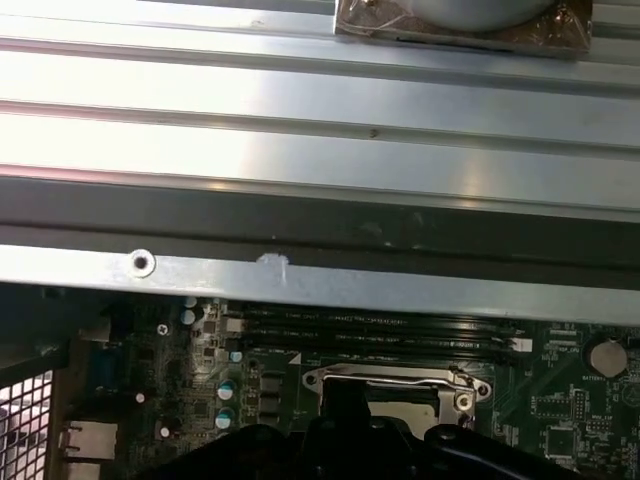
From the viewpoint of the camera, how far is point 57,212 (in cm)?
6.8

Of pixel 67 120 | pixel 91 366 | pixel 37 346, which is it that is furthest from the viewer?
pixel 67 120

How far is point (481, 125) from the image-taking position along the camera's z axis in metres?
0.250

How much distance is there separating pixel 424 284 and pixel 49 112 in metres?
0.268

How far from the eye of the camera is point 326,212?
0.068 metres

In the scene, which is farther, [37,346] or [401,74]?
[401,74]

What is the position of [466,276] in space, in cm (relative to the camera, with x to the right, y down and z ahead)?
(2.6, 0.6, 7.0)

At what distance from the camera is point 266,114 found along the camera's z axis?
24.5cm

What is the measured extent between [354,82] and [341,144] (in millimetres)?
40

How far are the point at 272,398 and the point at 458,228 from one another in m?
0.170

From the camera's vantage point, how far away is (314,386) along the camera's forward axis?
21.4cm

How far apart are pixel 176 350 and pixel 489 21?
0.263 meters

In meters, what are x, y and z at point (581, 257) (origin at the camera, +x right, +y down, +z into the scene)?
(0.046, 0.002, 0.069)

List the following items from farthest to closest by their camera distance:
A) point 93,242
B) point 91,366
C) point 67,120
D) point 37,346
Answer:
point 67,120, point 91,366, point 37,346, point 93,242

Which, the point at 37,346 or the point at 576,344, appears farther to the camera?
the point at 576,344

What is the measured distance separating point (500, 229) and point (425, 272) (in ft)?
0.049

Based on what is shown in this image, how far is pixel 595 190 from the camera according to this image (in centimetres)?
24.6

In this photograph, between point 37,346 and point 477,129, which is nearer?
point 37,346

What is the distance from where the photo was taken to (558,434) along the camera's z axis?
215 mm

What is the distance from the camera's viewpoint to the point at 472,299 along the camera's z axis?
69mm

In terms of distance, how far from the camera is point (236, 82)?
24.6cm

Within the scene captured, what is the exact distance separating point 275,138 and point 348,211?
7.59 inches

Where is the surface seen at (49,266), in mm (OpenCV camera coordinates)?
(-47, 4, 69)
